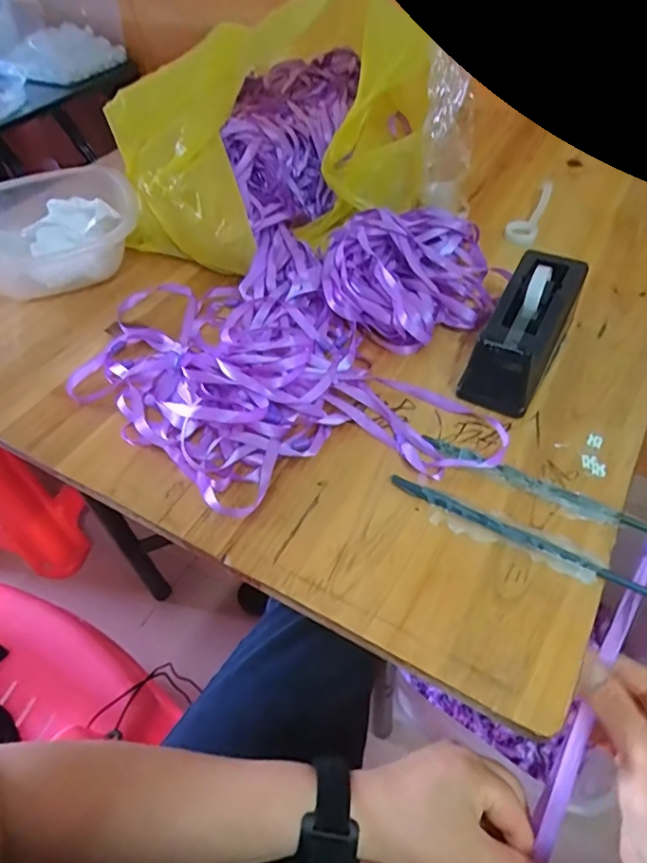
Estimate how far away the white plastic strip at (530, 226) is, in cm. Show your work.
Endpoints: (547, 181), (515, 244)
Physical size ≈ 8.4 cm
Apparent size = √((547 − 515)² + (244 − 181)²) = 71 px
Focal length ≈ 540 px
Depth = focal length × physical size / apparent size = 540 × 8.4 / 71 = 63.9 cm
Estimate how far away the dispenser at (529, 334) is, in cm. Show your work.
Endpoints: (564, 257), (487, 409)
Physical size ≈ 14.8 cm
Apparent size = √((564 − 487)² + (409 − 257)²) = 170 px
Depth = focal length × physical size / apparent size = 540 × 14.8 / 170 = 47.0 cm
